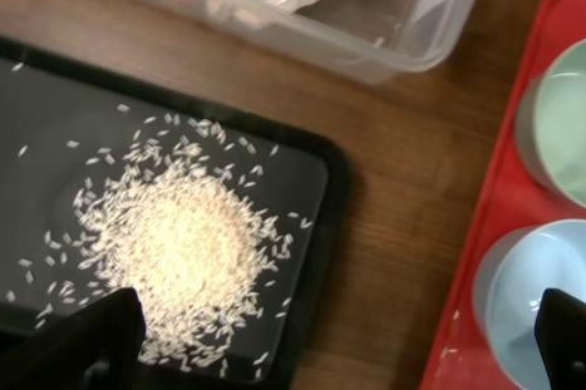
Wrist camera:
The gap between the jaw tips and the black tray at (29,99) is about twenty-seven centimetres.
